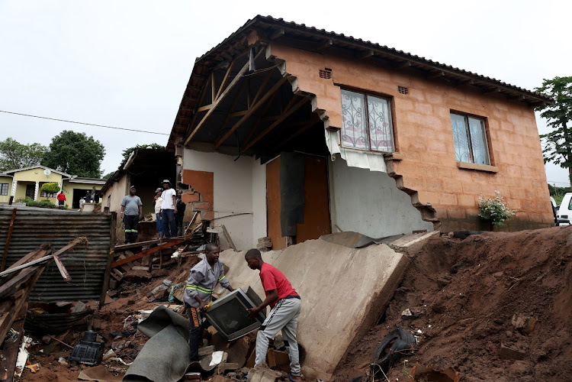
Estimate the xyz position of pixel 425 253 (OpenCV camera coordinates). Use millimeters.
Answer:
(2079, 929, 5645)

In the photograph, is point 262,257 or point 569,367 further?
point 262,257

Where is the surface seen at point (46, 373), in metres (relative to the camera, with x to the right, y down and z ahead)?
(-2.92, 2.22, 4.62)

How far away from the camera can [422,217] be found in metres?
7.09

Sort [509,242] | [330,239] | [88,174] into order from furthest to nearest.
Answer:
[88,174] → [330,239] → [509,242]

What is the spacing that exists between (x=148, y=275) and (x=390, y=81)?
743cm

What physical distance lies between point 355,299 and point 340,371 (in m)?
0.99

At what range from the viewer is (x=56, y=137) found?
35.1 metres

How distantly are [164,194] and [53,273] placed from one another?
15.3ft

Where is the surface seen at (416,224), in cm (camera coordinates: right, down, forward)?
(263, 69, 765)

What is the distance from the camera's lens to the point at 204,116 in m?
9.76

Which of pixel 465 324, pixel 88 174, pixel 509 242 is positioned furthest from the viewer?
pixel 88 174

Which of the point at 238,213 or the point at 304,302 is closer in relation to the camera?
the point at 304,302

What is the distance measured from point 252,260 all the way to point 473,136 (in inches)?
247

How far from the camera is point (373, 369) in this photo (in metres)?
4.14

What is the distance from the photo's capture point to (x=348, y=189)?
9.98m

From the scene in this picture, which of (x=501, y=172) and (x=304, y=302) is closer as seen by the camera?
(x=304, y=302)

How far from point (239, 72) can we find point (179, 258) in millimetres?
4993

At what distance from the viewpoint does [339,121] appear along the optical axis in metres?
6.86

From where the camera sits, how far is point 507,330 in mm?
3871

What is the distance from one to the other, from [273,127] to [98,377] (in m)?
6.75

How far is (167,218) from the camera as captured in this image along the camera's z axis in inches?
425

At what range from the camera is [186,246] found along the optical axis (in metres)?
10.5
